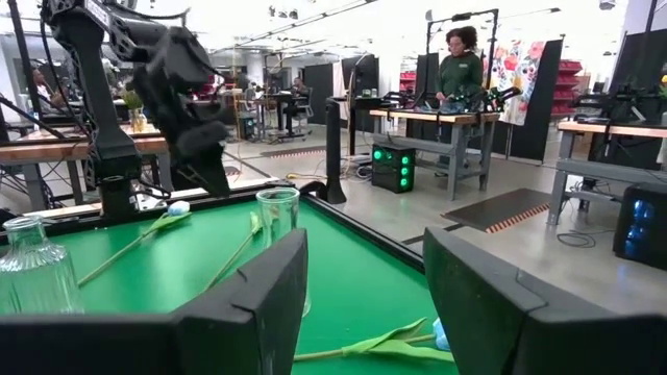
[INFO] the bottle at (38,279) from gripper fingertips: 381 millimeters
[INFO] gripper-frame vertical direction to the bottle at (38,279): down
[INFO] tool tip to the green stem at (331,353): 257 millimeters
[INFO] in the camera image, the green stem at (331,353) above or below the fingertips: below
